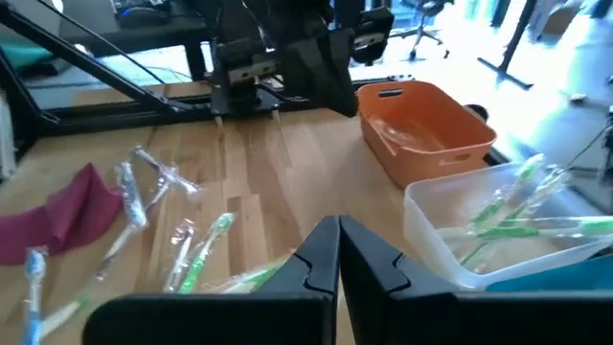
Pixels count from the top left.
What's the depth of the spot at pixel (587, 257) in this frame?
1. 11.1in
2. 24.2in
1
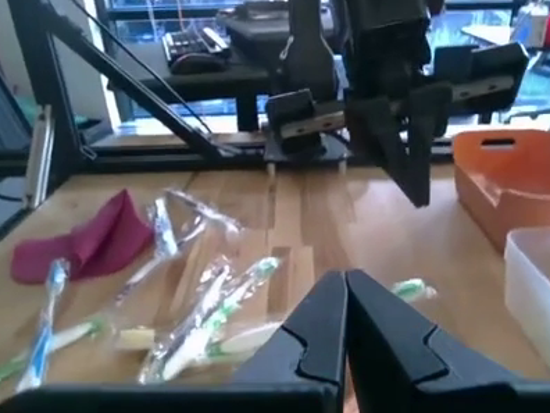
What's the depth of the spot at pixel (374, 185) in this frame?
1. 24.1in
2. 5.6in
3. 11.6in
1
